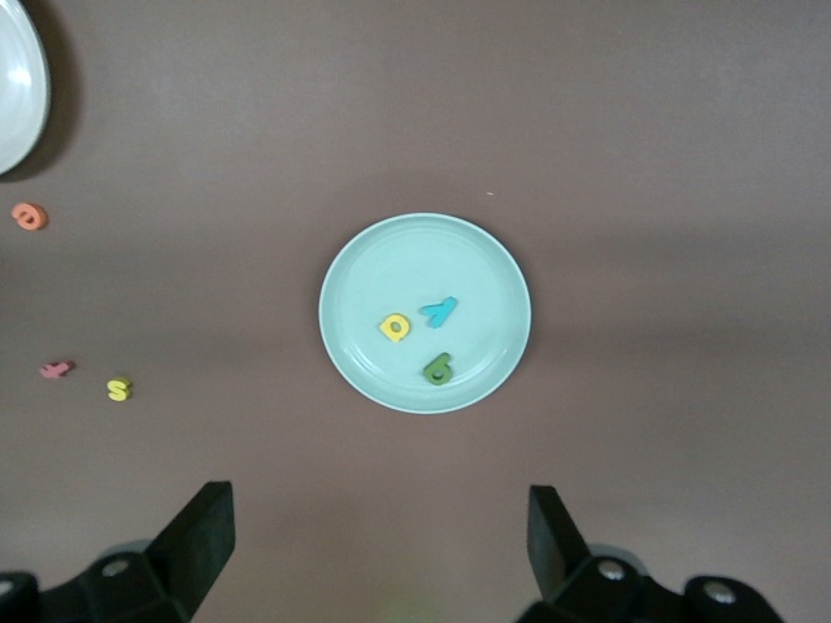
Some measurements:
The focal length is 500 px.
The remaining forward travel before the fingers are even with the blue plate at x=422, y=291 is 328 mm.
Getting the TCP in line with the blue plate takes 18 mm to the right and 44 mm up.
